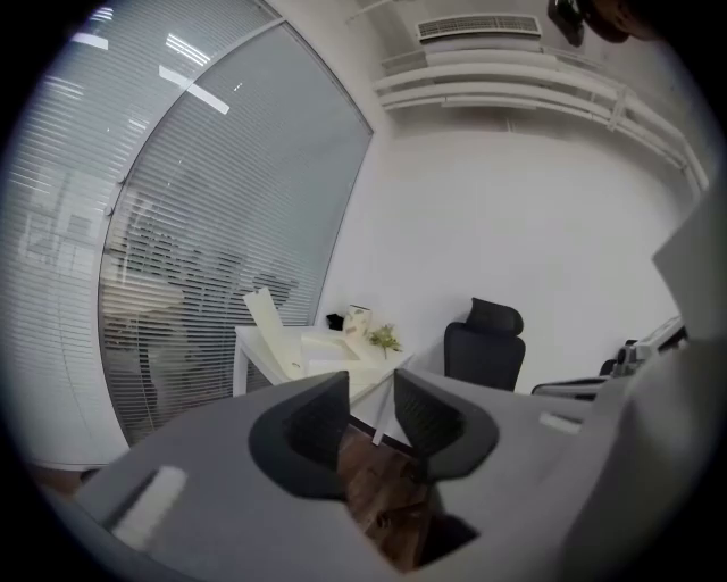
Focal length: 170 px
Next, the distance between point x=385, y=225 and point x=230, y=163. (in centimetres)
104.9 cm
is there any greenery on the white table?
Yes, there's a small green plant on it.
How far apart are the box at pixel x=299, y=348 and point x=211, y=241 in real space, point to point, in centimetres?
56.1 cm
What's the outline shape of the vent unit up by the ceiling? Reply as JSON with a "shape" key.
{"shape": "rectangle"}
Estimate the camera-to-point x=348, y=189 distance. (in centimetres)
110.6 cm
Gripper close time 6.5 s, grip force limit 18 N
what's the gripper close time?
6.5 s
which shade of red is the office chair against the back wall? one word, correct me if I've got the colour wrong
Black
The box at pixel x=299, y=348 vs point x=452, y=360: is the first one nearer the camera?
yes
